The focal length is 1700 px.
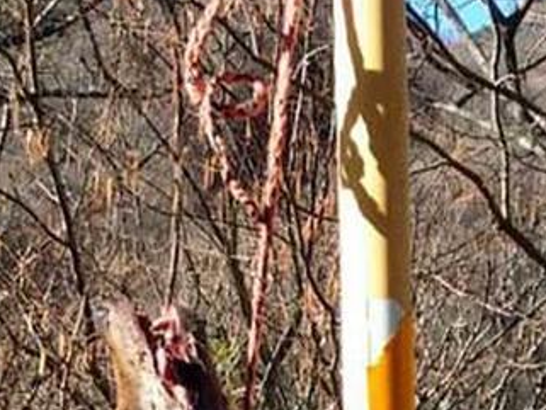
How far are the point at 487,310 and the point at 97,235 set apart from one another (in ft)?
3.96

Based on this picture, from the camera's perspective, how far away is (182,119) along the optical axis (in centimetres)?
444

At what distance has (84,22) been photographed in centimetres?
497

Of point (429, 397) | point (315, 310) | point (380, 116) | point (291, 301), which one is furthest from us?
point (429, 397)

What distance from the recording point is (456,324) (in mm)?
5764

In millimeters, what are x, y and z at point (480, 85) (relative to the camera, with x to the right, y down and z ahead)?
(487, -279, 3985)

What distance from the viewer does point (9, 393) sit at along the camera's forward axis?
16.2 feet

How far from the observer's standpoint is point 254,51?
4141 millimetres

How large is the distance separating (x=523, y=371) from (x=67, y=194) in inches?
63.2

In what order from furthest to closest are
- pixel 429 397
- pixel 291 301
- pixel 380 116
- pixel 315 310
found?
pixel 429 397 → pixel 291 301 → pixel 315 310 → pixel 380 116

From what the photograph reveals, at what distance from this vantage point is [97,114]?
5074 mm

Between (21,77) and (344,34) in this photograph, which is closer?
(344,34)

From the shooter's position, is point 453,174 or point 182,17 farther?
point 453,174

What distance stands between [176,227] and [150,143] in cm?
47

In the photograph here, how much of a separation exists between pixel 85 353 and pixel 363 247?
3242mm

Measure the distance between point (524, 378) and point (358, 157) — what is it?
190 inches

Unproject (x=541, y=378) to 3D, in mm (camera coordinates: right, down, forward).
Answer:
(866, 559, 5481)

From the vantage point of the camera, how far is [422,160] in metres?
5.01

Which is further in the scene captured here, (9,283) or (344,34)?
(9,283)

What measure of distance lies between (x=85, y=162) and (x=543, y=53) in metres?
1.41

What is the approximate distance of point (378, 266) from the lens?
4.18 feet

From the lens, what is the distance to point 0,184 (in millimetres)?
5319

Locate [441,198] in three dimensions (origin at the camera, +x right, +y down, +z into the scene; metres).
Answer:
(0.58, -0.02, 5.83)
